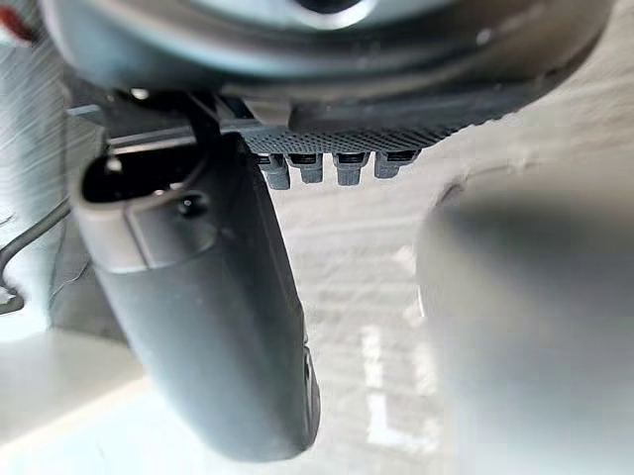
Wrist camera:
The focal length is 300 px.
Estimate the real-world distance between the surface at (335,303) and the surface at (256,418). ~27.8 inches
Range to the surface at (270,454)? ~3.1 inches
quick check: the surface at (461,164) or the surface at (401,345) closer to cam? The surface at (461,164)
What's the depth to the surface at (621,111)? ~17.8 inches
